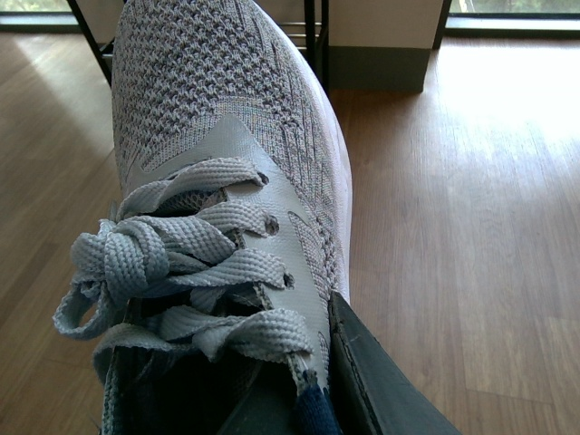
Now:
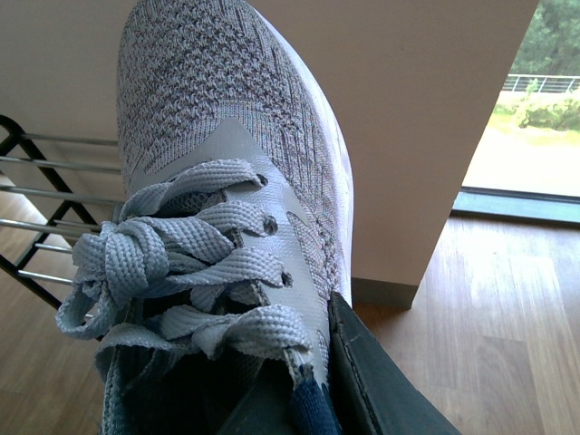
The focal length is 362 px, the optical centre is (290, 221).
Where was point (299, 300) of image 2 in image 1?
moved
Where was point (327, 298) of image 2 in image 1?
on the gripper
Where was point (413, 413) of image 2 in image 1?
on the gripper
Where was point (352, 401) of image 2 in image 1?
on the gripper
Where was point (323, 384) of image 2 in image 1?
on the gripper
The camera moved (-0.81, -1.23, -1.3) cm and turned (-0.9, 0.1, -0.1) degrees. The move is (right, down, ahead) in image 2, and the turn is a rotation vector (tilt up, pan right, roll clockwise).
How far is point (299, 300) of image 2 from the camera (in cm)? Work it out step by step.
In image 1: it moved, so can't triangulate
Estimated depth ≈ 7.6 cm
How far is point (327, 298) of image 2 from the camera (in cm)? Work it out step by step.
In image 1: it moves with the camera, so can't triangulate
Estimated depth ≈ 8.4 cm
